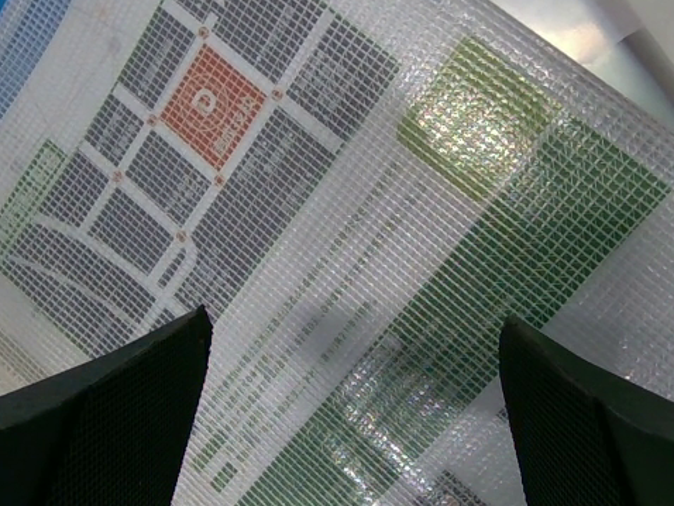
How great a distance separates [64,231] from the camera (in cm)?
23.2

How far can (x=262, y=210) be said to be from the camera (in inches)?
7.99

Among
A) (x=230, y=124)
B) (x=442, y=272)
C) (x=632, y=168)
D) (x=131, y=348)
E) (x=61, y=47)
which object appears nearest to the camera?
(x=131, y=348)

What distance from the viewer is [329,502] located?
0.667 ft

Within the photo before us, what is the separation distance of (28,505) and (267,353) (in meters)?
0.132

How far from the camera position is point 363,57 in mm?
185

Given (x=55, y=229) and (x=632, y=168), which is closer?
(x=632, y=168)

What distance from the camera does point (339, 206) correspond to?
19.2 cm

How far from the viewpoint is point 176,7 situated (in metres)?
0.206

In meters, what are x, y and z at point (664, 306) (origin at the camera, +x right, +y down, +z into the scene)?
(0.099, 0.016, 0.159)

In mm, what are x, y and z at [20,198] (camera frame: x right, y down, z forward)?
(-131, -23, 237)

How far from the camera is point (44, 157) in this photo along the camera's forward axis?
231 millimetres

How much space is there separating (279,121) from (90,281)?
10.4cm

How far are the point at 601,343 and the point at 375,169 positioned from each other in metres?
0.091

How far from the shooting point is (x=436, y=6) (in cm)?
17.4

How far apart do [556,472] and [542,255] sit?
0.280ft

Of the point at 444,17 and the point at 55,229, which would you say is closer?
the point at 444,17
